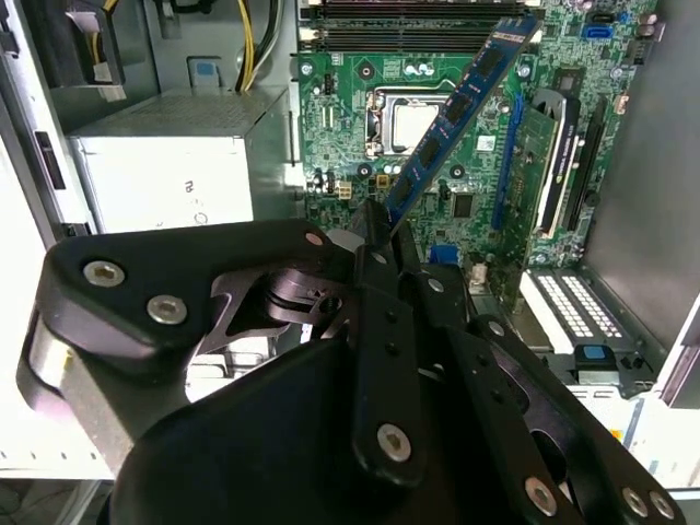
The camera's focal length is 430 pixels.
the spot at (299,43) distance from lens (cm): 30.4
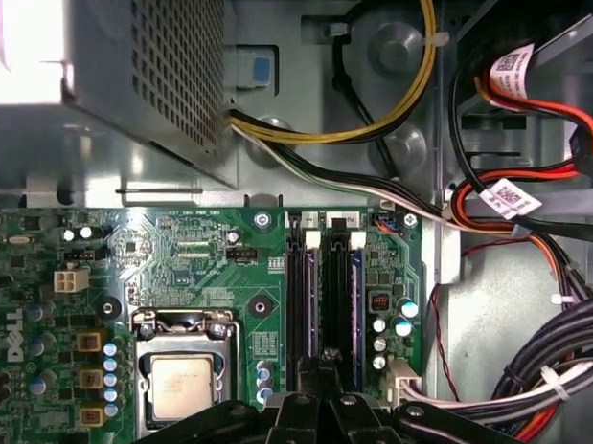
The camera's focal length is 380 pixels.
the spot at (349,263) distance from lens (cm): 17.5
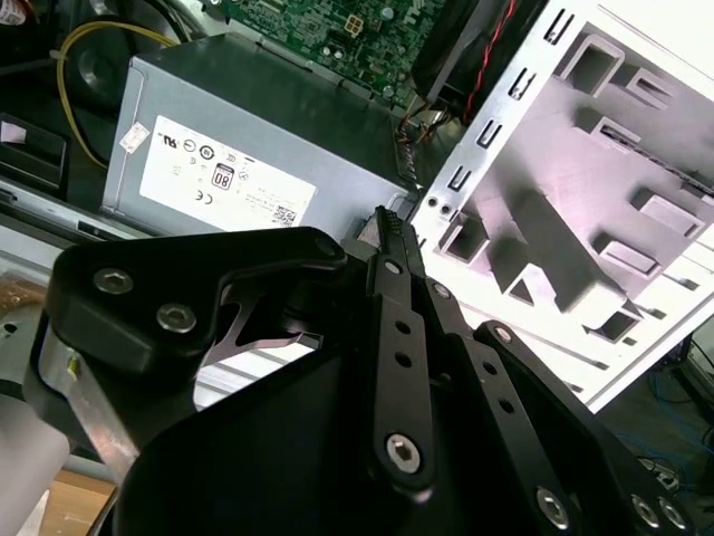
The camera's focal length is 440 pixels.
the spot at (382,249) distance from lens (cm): 13.5
